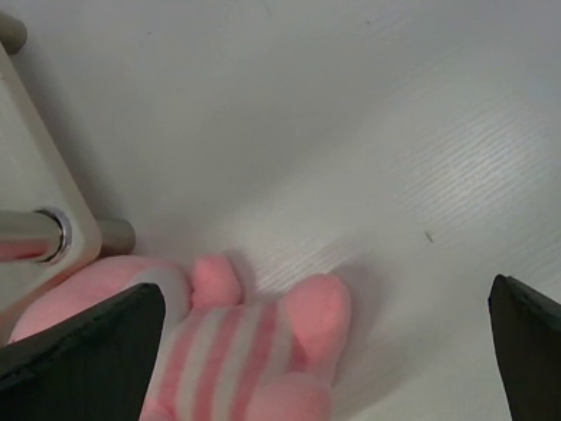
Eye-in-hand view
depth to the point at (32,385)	92 millimeters.
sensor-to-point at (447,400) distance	303 millimeters.
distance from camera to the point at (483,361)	299 millimeters.
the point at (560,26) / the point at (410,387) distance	216 millimeters.
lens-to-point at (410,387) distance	310 millimeters.
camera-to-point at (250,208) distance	346 millimeters.
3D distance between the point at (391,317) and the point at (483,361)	55 millimeters.
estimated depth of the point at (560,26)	298 millimeters.
